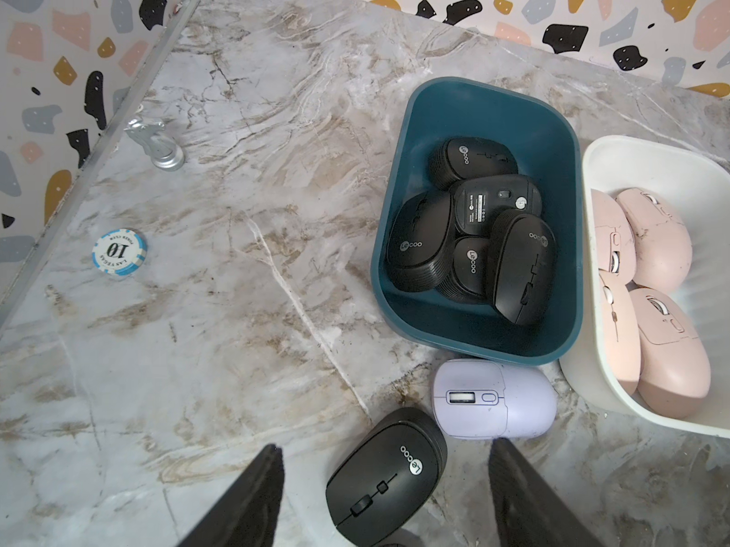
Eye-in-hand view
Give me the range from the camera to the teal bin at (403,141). Around 267 mm.
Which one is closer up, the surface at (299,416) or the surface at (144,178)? The surface at (299,416).
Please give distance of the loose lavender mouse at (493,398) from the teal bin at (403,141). Around 209 mm.
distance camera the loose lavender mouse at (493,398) Around 226 mm.
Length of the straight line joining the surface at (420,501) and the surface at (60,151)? Around 473 mm.
